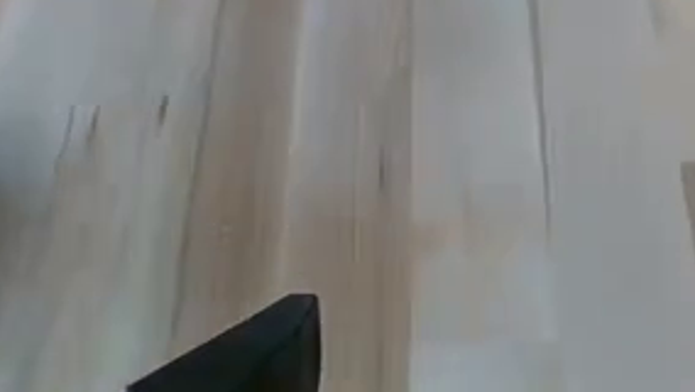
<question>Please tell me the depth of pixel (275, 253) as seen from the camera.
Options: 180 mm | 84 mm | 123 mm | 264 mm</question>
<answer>264 mm</answer>
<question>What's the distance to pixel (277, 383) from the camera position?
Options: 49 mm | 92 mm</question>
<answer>92 mm</answer>
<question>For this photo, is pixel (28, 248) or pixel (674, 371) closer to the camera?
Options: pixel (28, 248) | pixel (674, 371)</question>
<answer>pixel (674, 371)</answer>
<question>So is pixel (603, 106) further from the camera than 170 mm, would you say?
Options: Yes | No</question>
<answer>Yes</answer>
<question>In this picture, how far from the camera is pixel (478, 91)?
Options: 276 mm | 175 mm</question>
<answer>276 mm</answer>
